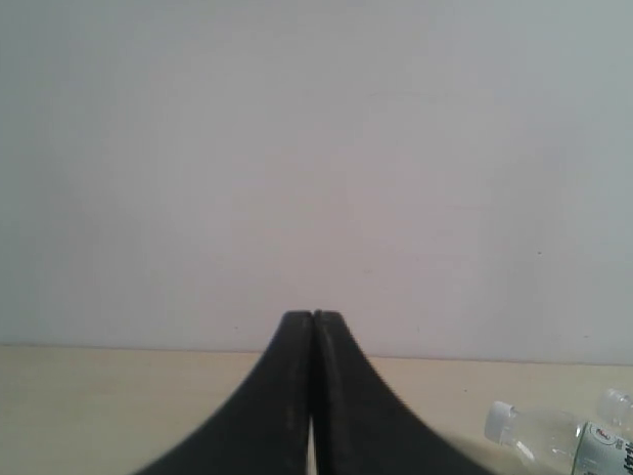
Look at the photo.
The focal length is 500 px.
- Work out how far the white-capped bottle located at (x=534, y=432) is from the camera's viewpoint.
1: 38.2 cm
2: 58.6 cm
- 2
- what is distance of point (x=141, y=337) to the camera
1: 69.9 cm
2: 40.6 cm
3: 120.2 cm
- 1
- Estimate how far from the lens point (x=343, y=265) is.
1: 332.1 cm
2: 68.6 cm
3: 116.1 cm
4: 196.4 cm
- 2
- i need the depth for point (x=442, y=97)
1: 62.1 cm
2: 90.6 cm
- 1
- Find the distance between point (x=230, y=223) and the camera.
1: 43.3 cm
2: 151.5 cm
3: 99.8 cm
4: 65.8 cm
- 4
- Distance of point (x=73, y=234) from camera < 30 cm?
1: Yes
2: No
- 2
